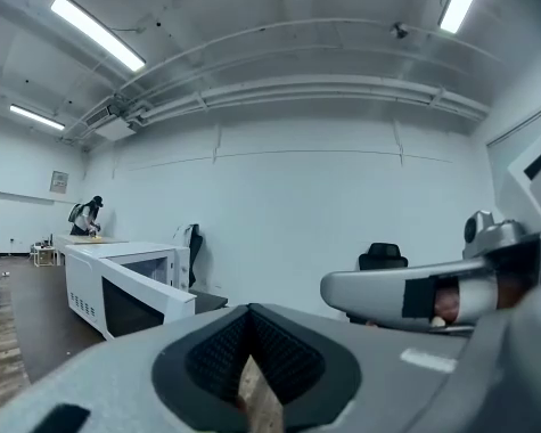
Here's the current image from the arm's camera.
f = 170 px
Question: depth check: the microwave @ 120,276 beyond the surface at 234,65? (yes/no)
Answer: No.

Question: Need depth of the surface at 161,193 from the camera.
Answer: From the viewpoint of this photo, the surface at 161,193 is 257 cm away.

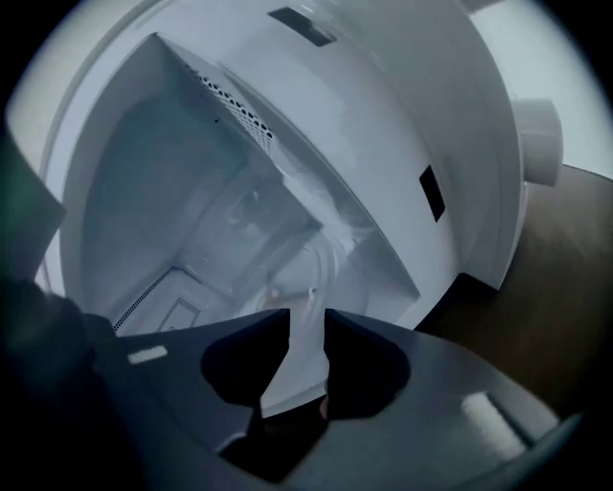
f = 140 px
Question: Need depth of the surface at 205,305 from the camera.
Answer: From the viewpoint of this photo, the surface at 205,305 is 27 cm away.

